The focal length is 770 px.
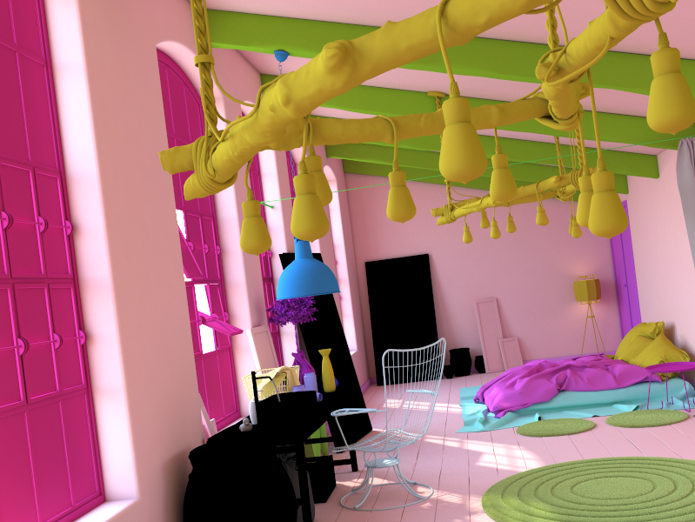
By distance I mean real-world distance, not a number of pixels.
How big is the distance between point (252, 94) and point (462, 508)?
15.1ft

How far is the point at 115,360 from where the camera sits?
4247 mm

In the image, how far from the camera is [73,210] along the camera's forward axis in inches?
169

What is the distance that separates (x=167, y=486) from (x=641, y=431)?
4.81m

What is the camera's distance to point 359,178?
13967mm

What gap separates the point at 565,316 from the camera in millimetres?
13366

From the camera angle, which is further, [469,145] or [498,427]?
[498,427]

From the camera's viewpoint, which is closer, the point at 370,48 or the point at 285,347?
the point at 370,48

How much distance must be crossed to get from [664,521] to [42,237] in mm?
3933

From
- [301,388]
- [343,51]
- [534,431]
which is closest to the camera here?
[343,51]

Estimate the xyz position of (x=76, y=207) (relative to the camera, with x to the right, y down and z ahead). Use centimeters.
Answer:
(-148, -29, 430)

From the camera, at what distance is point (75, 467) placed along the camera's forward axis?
401 centimetres

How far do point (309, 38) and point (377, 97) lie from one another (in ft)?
6.72

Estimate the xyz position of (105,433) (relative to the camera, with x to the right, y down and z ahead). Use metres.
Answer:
(-1.32, 0.95, 4.25)

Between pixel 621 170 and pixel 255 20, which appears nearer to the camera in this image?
pixel 255 20

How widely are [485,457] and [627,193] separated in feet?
19.7

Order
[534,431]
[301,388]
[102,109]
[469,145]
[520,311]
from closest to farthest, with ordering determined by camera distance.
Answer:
[469,145]
[102,109]
[301,388]
[534,431]
[520,311]

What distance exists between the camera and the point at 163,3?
5.65 metres

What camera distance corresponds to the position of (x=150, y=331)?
4.64 metres

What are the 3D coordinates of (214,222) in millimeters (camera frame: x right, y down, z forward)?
(-1160, -336, 6812)

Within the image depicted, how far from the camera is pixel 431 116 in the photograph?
2686 mm

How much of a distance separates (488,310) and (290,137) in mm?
11264

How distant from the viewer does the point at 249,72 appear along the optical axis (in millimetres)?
7919
